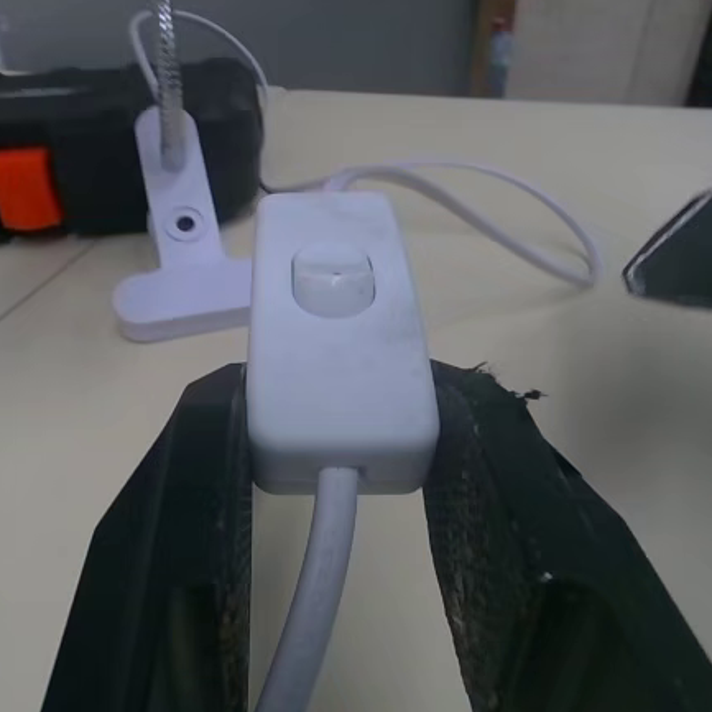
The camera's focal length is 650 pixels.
To grasp the small white oblong inline switch located at 334,286, the gripper must open about 1.2 centimeters.
In camera coordinates, the small white oblong inline switch located at 334,286 has a depth of 9.1 centimeters.
